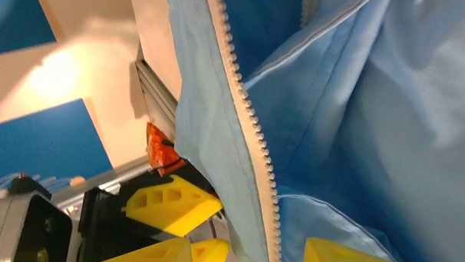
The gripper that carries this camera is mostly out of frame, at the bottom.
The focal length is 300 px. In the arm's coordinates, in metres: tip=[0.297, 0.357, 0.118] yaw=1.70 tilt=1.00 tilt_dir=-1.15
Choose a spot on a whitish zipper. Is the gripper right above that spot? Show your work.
Whitish zipper: at (270, 188)
Spot straight below the gripper: (426, 142)
Offset right in the image ≈ -0.022 m
Offset up in the image ≈ -0.007 m
Image right, in the arm's axes = (cos(yaw), sin(yaw)) = (cos(1.70), sin(1.70)) = (-0.129, 0.992)
Image up, in the arm's axes = (-sin(yaw), cos(yaw)) = (-0.992, -0.129)
Move = offset right × image right + offset up × image up = -0.022 × (-0.129, 0.992) + (-0.007) × (-0.992, -0.129) = (0.010, -0.021) m
Target = tip + move = (0.297, 0.357) + (0.010, -0.021) = (0.307, 0.336) m
Length of the move = √(0.010² + (-0.021)²) = 0.023 m
Lined up (within 0.02 m)? 0.023 ≥ 0.02, so no
